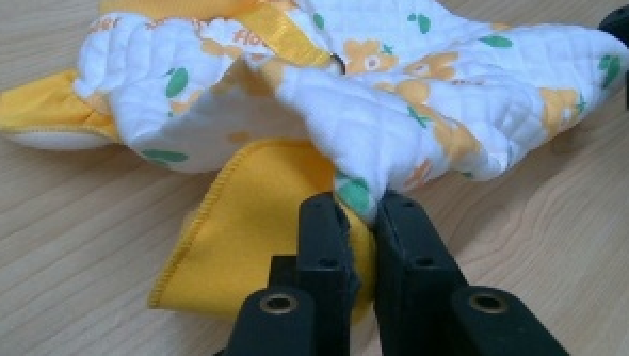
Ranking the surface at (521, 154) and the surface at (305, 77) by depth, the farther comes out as the surface at (521, 154).
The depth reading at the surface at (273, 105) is 12.0 cm.
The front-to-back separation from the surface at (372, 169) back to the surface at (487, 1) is 21.2 cm.
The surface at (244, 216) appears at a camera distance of 11.7 cm.
